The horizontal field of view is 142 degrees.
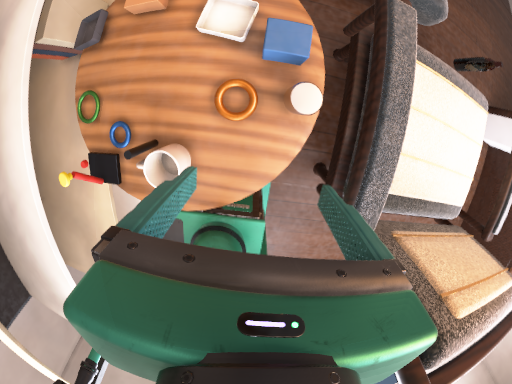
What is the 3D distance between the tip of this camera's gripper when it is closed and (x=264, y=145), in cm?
29.3

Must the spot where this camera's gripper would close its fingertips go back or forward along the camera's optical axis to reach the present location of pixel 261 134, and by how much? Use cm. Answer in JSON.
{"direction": "forward", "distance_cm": 26.2}

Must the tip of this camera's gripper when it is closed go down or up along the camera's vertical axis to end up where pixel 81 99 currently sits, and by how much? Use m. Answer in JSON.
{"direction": "up", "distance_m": 0.263}

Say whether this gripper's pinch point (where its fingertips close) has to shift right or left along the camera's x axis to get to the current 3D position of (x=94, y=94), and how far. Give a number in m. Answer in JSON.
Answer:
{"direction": "left", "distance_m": 0.450}

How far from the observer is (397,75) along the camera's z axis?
37.0cm

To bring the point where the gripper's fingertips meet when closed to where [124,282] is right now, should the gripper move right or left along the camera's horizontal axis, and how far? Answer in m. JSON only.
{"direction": "left", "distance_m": 0.045}

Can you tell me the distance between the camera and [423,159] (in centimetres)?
68.6

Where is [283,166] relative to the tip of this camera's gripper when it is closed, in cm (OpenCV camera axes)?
(6.5, -5.7, 29.6)

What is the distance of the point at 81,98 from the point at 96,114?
0.086 meters

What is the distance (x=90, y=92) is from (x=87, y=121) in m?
0.085

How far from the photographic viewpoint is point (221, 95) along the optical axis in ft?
1.373

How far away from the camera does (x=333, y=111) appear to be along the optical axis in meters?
1.209

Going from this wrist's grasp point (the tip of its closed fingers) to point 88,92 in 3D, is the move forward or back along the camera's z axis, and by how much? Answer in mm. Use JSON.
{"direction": "forward", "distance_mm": 188}

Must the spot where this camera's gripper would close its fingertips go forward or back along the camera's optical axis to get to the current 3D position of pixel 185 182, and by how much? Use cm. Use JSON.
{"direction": "back", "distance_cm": 4.0}

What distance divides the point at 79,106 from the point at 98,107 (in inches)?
3.39

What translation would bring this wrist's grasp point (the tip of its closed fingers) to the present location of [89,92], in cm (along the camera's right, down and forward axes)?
(-47.0, -27.3, 18.8)

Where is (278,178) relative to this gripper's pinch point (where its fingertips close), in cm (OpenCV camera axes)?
(15.0, -8.6, 118.8)

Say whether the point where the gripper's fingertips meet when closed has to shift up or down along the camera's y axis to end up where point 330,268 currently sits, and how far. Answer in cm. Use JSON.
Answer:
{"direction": "down", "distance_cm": 3.6}

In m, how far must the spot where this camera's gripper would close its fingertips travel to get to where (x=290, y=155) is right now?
0.306

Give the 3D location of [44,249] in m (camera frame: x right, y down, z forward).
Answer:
(-0.749, 0.204, 0.431)
